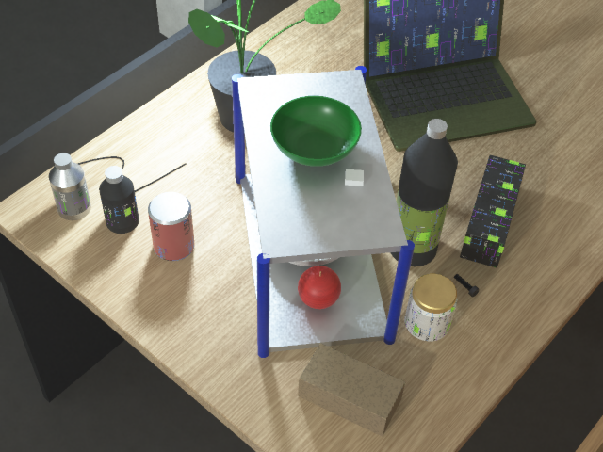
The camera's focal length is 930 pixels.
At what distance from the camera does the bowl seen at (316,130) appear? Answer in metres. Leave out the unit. 1.50
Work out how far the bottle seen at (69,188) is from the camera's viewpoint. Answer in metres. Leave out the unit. 1.64
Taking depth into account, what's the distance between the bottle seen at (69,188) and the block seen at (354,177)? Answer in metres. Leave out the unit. 0.53
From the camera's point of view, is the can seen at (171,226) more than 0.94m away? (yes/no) yes
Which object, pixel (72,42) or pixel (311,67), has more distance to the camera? pixel (72,42)
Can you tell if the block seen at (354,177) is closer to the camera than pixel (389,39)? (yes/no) yes
